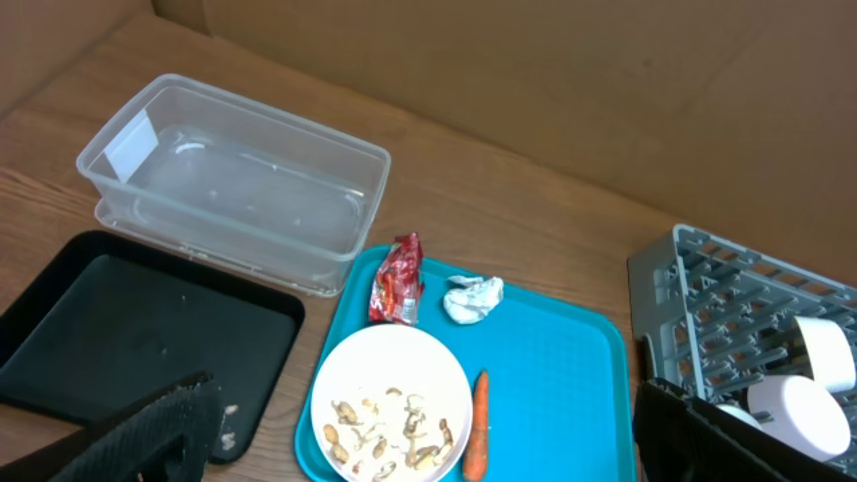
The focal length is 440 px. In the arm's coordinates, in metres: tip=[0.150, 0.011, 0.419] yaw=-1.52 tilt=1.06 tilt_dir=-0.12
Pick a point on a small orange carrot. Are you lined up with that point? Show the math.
Small orange carrot: pixel (474, 457)
Going straight down, the gripper lands: below the image
Offset right in the image ~ 0.180 m
Offset up in the image ~ 0.041 m
Image right, in the arm's axes = (cos(yaw), sin(yaw)) = (cos(-1.52), sin(-1.52)) = (0.051, -0.999)
Image up, in the arm's axes = (-sin(yaw), cos(yaw)) = (0.999, 0.051)
Move = offset right * image right + offset up * image up = 0.180 * (0.051, -0.999) + 0.041 * (0.999, 0.051) = (0.050, -0.178) m
Goal = tip + move = (0.150, 0.011) + (0.050, -0.178) = (0.200, -0.167) m
Distance to move = sqrt(0.050**2 + (-0.178)**2) = 0.185 m
Lined up (within 0.02 m)? 0.185 >= 0.02, so no
